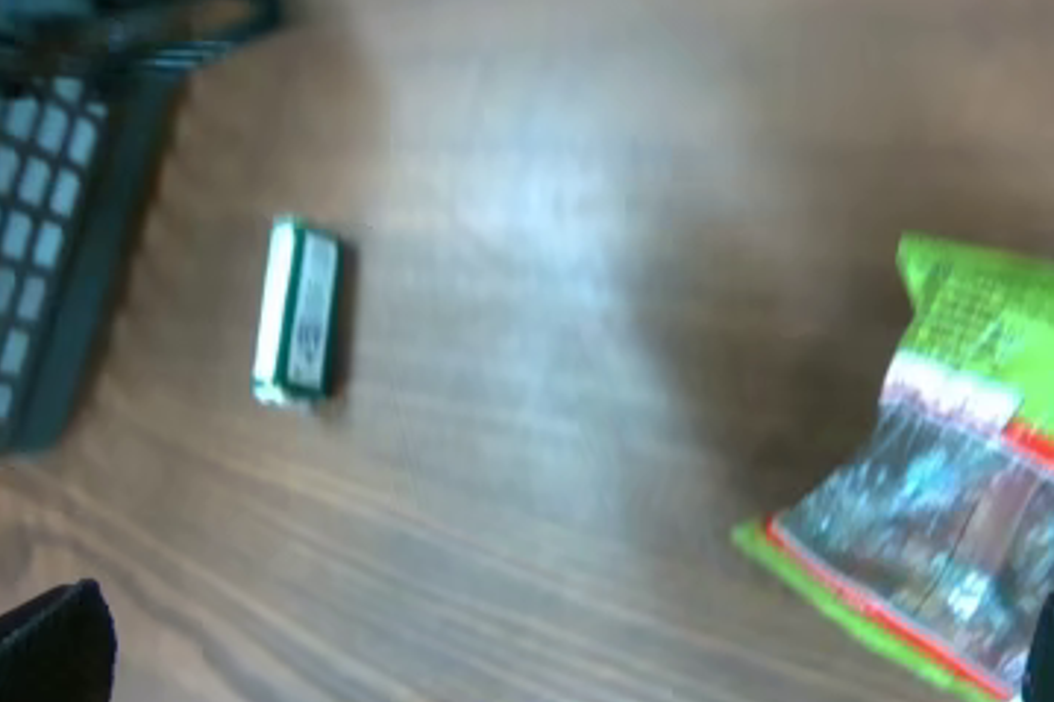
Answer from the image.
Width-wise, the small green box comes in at 3.9 cm.
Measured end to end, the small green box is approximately 9.9 cm.
